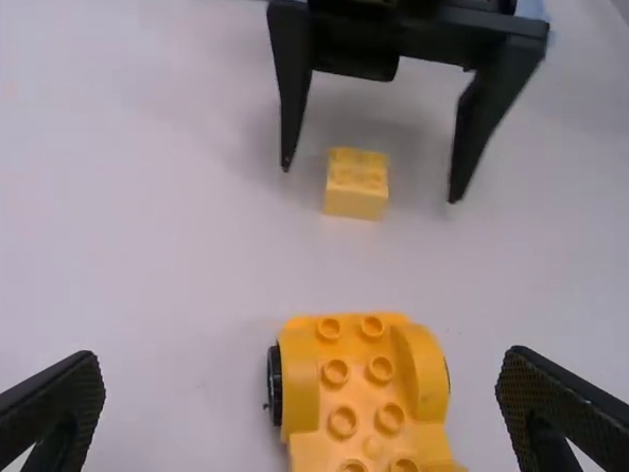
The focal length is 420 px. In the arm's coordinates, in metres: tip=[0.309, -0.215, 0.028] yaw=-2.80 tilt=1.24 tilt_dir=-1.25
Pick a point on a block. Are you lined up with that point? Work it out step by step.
Block: pixel (357, 184)
Where the gripper would land if lowered vertically: (293, 433)
Error right in the image ≈ 0.032 m
Error up in the image ≈ 0.121 m
Image right, in the arm's axes = (cos(yaw), sin(yaw)) = (cos(-2.80), sin(-2.80)) = (-0.942, -0.335)
Image up, in the arm's axes = (-sin(yaw), cos(yaw)) = (0.335, -0.942)
Move = error right × image right + error up × image up = 0.032 × (-0.942, -0.335) + 0.121 × (0.335, -0.942) = (0.010, -0.125) m
Goal = tip + move = (0.309, -0.215) + (0.010, -0.125) = (0.319, -0.340) m
Distance to move = √(0.010² + (-0.125)²) = 0.125 m
Lined up (within 0.02 m)? 0.125 ≥ 0.02, so no
